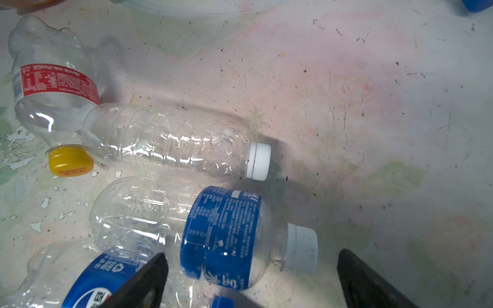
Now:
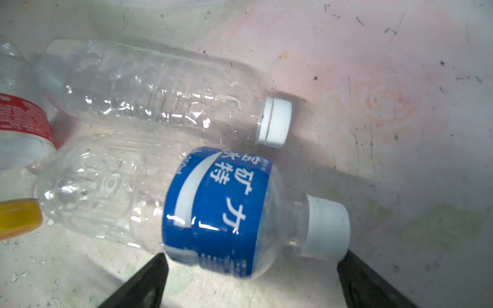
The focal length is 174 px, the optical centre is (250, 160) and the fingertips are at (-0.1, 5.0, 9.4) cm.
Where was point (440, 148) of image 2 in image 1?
[394, 123]
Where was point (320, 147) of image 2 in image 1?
[306, 121]
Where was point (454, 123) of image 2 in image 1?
[405, 105]
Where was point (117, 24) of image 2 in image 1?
[155, 28]
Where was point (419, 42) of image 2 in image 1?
[381, 48]
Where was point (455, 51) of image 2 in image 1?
[406, 55]
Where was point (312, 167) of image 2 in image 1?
[300, 135]
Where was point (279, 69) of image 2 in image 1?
[278, 64]
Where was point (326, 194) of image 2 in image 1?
[310, 155]
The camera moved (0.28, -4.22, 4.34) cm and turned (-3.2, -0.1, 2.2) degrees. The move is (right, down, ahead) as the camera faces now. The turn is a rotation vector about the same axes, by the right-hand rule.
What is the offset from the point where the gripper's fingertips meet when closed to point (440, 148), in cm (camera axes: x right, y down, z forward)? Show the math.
Match in image 1: (394, 123)
Lens distortion: small
Without the rotation = (394, 123) rotated by (3.2, 0.1, -2.2) degrees = (395, 107)
Shift in x = 395 − 440 = -45 px
Pixels from centre = 395 − 250 = 145 px
Depth = (focal length × move right − pixels from centre × move ahead) / shift = (174 × 0.28 − 145 × 4.34) / (-45) = (48.72 − 629.3) / (-45) = -580.58 / (-45) = 12.9 cm
Right of the camera = (x − centre x) × depth / focal length = (440 − 250) × 12.9 / 174 = 14.1 cm
Down from the camera = (y − centre y) × depth / focal length = (148 − 160) × 12.9 / 174 = -0.9 cm
Offset = (right, down, depth) − fingertips = (14.1, -0.9, 12.9) − (-0.1, 5.0, 9.4) = (14.2, -5.9, 3.5) cm
Would the fingertips close on that exact spot? no
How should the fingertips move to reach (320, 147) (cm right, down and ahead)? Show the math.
Match in image 1: (306, 121)
Lens distortion: small
Without the rotation = (306, 121) rotated by (3.2, 0.1, -2.2) degrees = (305, 108)
Shift in y = 108 − 147 = -39 px
Pixels from centre = 108 − 160 = -52 px
Depth = (focal length × move down − pixels from centre × move ahead) / shift = (174 × (-4.22) − (-52) × 4.34) / (-39) = (-734.28 − (-225.68)) / (-39) = -508.6 / (-39) = 13.0 cm
Right of the camera = (x − centre x) × depth / focal length = (320 − 250) × 13.0 / 174 = 5.2 cm
Down from the camera = (y − centre y) × depth / focal length = (147 − 160) × 13.0 / 174 = -1.0 cm
Offset = (right, down, depth) − fingertips = (5.2, -1.0, 13.0) − (-0.1, 5.0, 9.4) = (5.3, -6.0, 3.6) cm
Would the fingertips close on that exact spot? no
